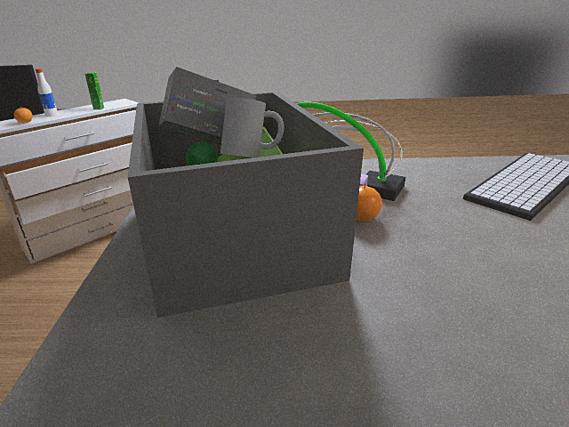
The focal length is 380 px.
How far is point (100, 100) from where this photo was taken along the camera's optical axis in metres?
1.983

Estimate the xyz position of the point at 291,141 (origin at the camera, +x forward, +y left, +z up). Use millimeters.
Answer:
(755, -12, 141)

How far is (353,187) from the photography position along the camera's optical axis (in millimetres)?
535

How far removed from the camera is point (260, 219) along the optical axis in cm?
51.2

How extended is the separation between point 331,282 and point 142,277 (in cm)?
30.8

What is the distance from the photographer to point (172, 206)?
465 millimetres

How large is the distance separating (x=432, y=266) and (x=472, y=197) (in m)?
0.278

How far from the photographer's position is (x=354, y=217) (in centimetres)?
56.0

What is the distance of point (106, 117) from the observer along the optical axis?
6.338ft

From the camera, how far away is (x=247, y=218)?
0.506m

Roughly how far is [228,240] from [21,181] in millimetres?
1629

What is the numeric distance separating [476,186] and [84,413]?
89.0 cm

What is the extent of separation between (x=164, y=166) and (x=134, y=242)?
20.1cm

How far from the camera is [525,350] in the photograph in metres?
0.503

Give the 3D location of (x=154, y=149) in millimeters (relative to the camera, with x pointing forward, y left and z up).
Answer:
(804, 283, 140)

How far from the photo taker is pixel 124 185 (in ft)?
6.767

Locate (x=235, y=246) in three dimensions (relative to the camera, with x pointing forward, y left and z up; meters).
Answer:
(0.521, 0.069, -0.046)

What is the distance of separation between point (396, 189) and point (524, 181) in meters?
0.299
